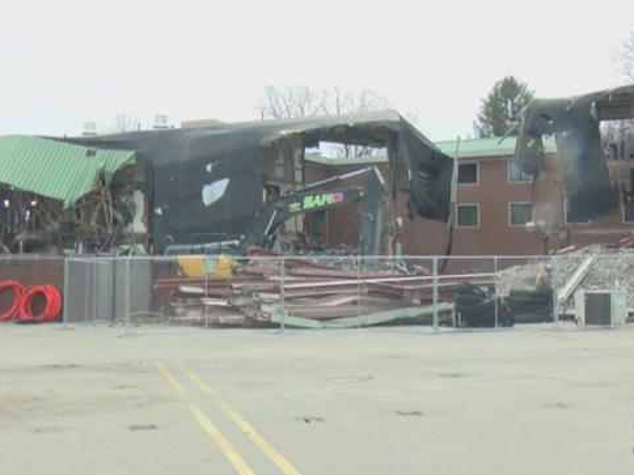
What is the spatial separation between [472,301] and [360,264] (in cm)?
352

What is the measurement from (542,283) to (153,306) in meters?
10.9

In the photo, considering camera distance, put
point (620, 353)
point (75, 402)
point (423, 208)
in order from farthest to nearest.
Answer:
1. point (423, 208)
2. point (620, 353)
3. point (75, 402)

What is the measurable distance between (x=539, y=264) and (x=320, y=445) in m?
18.8

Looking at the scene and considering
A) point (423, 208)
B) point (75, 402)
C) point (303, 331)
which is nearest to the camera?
point (75, 402)

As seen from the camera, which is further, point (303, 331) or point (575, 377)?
point (303, 331)

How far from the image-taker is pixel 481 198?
40.8 m

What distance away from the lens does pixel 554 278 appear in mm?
20362

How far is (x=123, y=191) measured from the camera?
1209 inches

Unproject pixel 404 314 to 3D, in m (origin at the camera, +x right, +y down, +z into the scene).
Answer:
(2.21, 1.96, 20.50)

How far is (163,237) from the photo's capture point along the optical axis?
1155 inches

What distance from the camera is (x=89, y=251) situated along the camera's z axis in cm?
3063

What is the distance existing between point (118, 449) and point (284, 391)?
3550 millimetres

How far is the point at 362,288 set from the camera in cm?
2070

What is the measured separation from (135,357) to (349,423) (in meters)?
7.34

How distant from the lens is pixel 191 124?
33.5m

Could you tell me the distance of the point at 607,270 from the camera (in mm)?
23649

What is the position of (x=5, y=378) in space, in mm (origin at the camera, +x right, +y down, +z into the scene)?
(-4664, 2120, 12023)

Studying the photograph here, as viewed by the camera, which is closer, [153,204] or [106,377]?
[106,377]

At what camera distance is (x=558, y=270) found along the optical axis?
23581mm

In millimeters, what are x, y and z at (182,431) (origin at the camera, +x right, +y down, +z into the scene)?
(-1345, 1941, 8063)

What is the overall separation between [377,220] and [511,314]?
5.07m

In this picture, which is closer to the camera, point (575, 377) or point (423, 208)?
point (575, 377)
